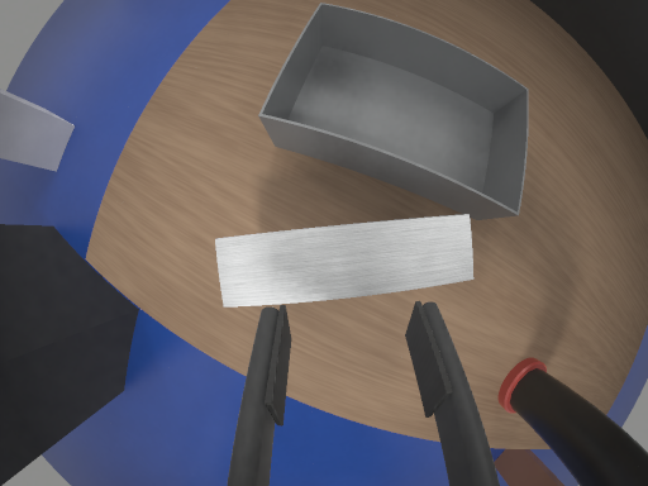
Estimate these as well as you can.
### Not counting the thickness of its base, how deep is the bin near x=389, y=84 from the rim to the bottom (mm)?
Around 73 mm

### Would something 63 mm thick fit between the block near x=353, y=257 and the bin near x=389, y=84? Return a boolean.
False

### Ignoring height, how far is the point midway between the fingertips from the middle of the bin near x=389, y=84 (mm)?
Around 186 mm

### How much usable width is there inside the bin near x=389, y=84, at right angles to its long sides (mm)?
Around 151 mm

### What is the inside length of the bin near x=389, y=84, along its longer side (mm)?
Around 240 mm

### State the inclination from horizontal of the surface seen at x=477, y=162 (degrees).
Around 0°

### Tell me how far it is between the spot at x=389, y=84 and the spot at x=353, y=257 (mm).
Around 233 mm

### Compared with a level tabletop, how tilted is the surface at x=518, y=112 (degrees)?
Around 90°

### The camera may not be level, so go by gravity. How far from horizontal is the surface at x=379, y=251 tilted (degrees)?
Around 0°

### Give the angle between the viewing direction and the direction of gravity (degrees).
Around 1°

